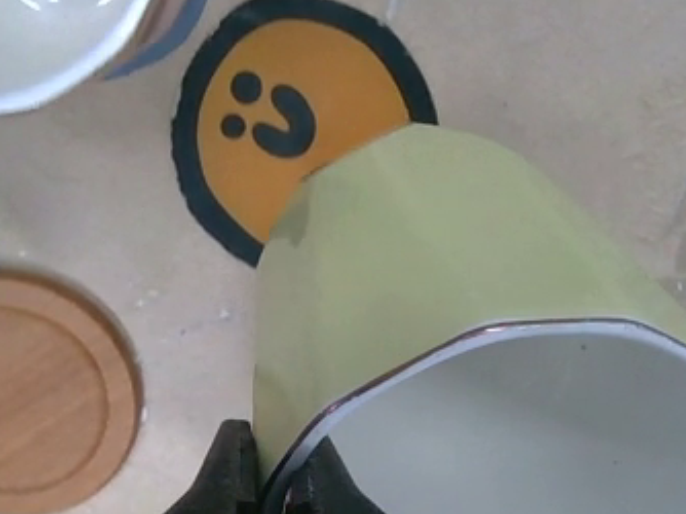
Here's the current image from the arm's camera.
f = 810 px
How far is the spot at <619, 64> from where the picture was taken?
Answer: 26.5 centimeters
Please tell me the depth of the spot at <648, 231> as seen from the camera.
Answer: 28.0 centimeters
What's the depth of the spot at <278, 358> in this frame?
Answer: 14.0 centimeters
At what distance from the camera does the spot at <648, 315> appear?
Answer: 12.4 centimeters
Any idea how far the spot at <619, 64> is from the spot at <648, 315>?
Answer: 16.2 centimeters
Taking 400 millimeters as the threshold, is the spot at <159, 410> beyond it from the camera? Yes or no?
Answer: no
